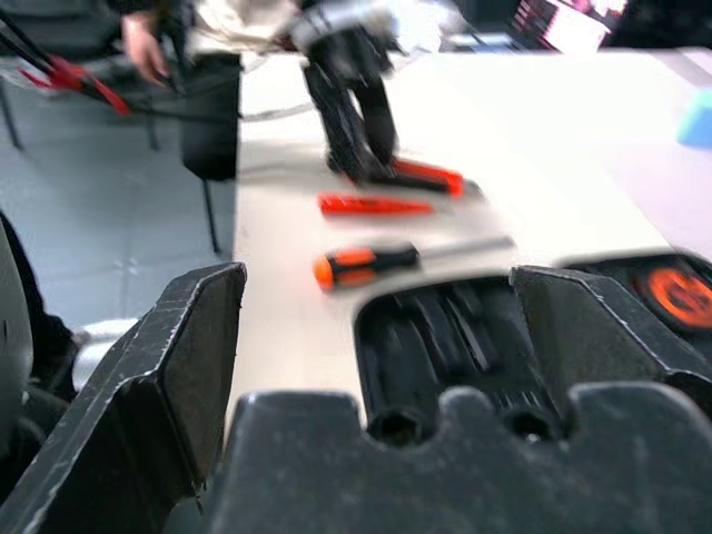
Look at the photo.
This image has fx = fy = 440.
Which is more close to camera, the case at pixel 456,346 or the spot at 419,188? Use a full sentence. Between the spot at 419,188 and the case at pixel 456,346, the nearer to the camera turns out to be the case at pixel 456,346.
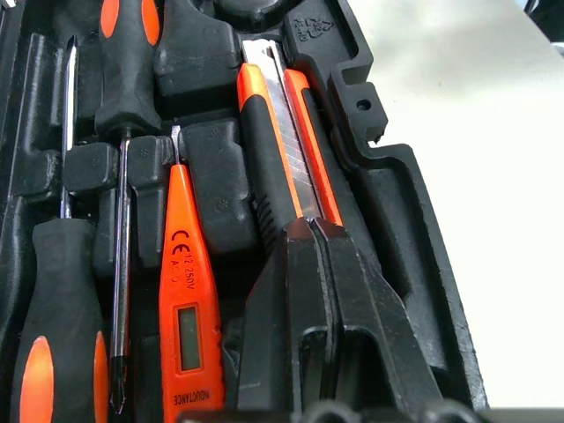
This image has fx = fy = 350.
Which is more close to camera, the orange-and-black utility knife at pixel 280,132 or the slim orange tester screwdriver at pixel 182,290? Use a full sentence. Between the slim orange tester screwdriver at pixel 182,290 and the orange-and-black utility knife at pixel 280,132, the nearer to the camera turns out to be the slim orange tester screwdriver.
